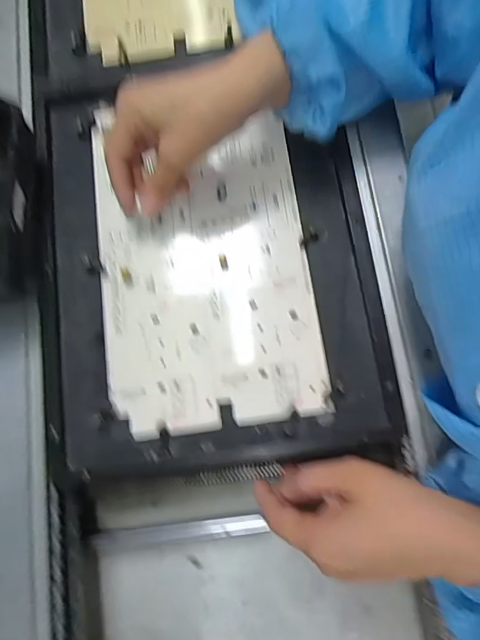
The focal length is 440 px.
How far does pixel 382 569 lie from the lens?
0.266m

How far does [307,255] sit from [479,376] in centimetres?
17.6

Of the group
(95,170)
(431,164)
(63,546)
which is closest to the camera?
(431,164)

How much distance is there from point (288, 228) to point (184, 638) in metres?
0.377

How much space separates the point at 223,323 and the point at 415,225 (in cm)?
16.6

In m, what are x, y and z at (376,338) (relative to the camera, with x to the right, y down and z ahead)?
(0.108, 0.015, 0.347)

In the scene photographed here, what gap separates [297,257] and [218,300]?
75mm

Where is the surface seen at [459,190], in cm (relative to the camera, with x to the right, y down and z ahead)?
(11.0, -6.5, 22.0)

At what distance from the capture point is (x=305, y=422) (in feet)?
1.112

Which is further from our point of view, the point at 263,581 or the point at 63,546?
the point at 263,581

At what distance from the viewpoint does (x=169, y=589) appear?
407 millimetres

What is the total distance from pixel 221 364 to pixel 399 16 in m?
0.272

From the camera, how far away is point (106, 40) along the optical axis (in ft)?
1.353

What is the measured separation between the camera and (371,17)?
0.283m

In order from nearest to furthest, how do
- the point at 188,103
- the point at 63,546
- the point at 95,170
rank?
the point at 188,103 < the point at 63,546 < the point at 95,170

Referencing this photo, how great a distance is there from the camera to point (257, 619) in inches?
15.79

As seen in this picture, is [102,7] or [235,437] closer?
[235,437]

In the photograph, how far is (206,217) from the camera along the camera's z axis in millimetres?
382

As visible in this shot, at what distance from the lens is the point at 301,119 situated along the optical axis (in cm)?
32.8

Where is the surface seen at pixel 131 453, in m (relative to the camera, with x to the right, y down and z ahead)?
(-0.085, 0.104, 0.340)

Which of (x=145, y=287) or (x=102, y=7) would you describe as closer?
(x=145, y=287)

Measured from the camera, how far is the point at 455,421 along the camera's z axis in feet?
0.820
